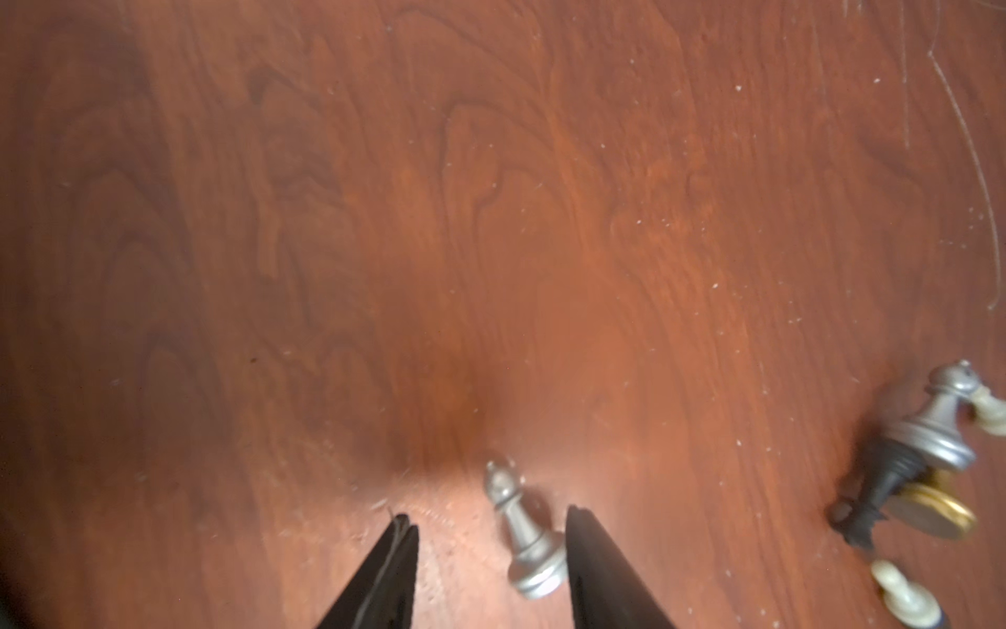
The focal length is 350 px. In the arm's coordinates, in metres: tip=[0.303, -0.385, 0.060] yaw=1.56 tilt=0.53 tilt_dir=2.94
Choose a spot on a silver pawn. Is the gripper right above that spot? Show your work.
Silver pawn: at (525, 536)
Going straight down, the gripper lands at: (484, 460)
Error right in the picture ~ 0.016 m
Error up in the picture ~ -0.027 m
Picture right, in the arm's axes = (cos(yaw), sin(yaw)) = (cos(1.56), sin(1.56)) = (0.011, 1.000)
Picture up, in the arm's axes = (-sin(yaw), cos(yaw)) = (-1.000, 0.011)
Move = error right * picture right + error up * picture up = 0.016 * (0.011, 1.000) + (-0.027) * (-1.000, 0.011) = (0.027, 0.016) m
New position = tip + move = (0.303, -0.385) + (0.027, 0.016) = (0.330, -0.369) m
Distance to move = sqrt(0.027**2 + 0.016**2) = 0.031 m
Lined up (within 0.02 m)? 0.031 >= 0.02, so no
